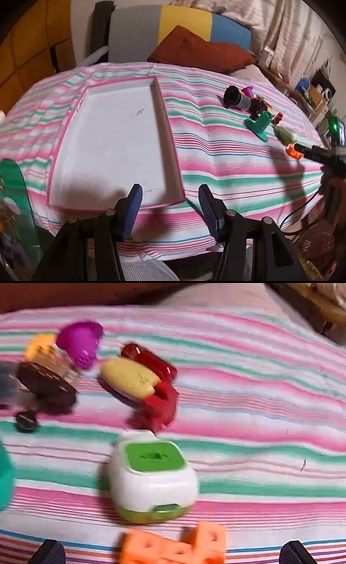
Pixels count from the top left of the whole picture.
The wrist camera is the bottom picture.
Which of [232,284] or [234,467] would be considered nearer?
[234,467]

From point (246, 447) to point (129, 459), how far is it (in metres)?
0.126

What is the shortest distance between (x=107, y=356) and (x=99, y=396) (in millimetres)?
73

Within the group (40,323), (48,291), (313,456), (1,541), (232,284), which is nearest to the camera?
(1,541)

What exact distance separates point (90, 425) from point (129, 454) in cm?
8.2

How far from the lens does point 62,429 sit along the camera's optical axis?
0.213 metres

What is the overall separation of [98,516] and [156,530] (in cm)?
4.0

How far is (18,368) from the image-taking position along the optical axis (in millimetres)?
183

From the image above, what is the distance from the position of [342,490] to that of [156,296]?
0.539m

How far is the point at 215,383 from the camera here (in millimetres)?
299

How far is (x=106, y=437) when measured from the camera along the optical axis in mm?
215

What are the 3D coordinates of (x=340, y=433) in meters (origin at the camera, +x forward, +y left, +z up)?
(0.284, -0.210, -0.004)

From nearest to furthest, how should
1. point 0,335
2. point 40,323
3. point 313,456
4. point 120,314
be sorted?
point 313,456 < point 0,335 < point 40,323 < point 120,314

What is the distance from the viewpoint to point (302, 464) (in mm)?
232

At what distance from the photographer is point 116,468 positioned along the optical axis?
0.486ft

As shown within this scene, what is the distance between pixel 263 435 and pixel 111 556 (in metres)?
0.182

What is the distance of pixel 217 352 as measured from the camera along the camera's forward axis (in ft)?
1.146

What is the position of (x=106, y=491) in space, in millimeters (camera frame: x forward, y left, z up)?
(178, 47, -48)

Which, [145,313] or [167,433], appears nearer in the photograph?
[167,433]

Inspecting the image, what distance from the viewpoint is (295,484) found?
0.213 metres

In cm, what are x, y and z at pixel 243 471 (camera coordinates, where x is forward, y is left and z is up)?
(21.3, -6.0, -3.9)

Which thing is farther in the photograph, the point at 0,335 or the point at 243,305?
the point at 243,305

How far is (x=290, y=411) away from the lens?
0.953ft
